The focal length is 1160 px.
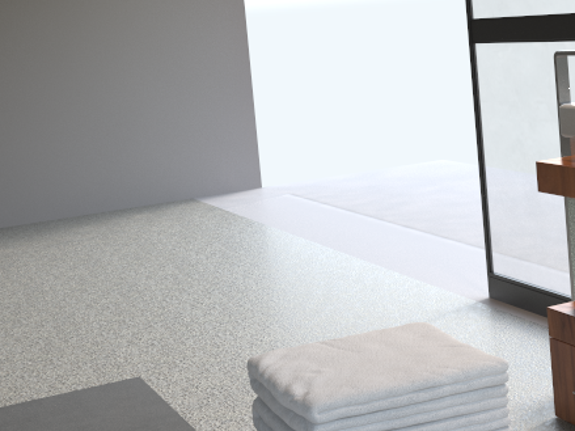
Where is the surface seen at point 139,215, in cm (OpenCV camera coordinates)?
(-91, -1, 735)

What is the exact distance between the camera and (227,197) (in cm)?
774

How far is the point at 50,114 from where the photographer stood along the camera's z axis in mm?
7424

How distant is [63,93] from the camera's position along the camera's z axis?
744cm

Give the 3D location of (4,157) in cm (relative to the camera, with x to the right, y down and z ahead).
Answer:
(-174, -37, 736)

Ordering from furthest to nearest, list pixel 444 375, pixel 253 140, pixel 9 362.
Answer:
pixel 253 140 > pixel 9 362 > pixel 444 375

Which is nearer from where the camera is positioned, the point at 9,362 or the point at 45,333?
the point at 9,362

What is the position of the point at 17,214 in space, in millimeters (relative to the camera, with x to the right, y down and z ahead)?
(-1672, -18, 7431)

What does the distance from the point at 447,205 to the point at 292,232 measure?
962mm

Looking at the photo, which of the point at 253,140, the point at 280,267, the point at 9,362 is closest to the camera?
the point at 9,362

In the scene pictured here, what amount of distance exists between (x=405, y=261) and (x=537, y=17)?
1681 millimetres

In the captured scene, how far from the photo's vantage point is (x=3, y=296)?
545cm

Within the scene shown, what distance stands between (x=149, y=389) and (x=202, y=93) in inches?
164

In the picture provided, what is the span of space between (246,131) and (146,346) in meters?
3.71

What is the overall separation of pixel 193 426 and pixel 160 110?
4.45 metres

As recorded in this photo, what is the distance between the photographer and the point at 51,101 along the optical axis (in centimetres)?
742

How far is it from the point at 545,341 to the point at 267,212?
3.27 m

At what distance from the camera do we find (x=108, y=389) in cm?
390

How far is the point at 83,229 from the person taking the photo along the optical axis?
7.03m

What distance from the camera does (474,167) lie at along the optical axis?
799 cm

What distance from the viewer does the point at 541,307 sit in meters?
4.18

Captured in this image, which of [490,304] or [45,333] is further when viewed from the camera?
[45,333]

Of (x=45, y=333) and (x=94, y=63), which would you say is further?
(x=94, y=63)
